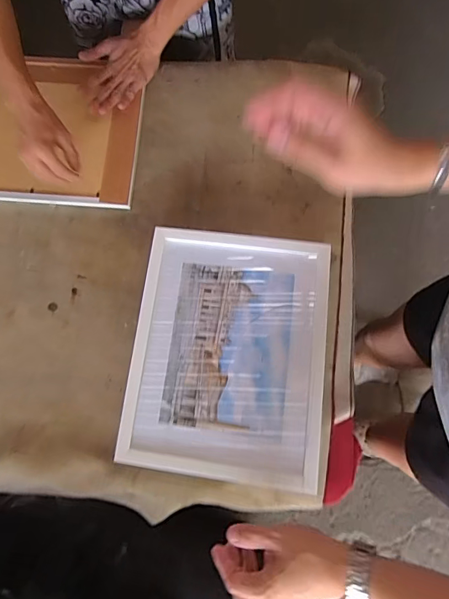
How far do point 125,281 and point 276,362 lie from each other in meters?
0.263

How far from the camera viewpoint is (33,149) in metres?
0.573

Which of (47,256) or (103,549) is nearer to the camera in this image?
(47,256)

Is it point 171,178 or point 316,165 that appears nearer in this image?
point 316,165

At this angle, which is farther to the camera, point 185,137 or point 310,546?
point 185,137

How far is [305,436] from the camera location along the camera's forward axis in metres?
0.608

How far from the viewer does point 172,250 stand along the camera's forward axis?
0.643 metres

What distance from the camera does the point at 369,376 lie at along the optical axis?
1337 mm

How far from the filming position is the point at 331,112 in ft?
1.086

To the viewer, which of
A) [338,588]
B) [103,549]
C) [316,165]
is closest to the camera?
[316,165]

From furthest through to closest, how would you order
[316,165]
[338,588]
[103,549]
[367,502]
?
[367,502] > [103,549] > [338,588] > [316,165]

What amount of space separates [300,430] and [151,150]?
1.592 ft

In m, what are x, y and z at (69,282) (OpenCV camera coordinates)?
(-0.245, -0.031, 0.676)

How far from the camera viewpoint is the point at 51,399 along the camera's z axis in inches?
25.68

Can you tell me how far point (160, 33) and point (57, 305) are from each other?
468 mm

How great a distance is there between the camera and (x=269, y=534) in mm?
484

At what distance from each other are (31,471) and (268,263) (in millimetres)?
446

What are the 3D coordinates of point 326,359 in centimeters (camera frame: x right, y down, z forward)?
(14.8, 8.3, 65.2)

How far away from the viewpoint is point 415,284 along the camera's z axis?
1402mm

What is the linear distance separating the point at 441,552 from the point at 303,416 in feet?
3.196

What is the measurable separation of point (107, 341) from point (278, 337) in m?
0.260

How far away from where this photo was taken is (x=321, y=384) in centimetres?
63.9

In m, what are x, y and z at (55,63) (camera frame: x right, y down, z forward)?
(-0.297, -0.415, 0.694)
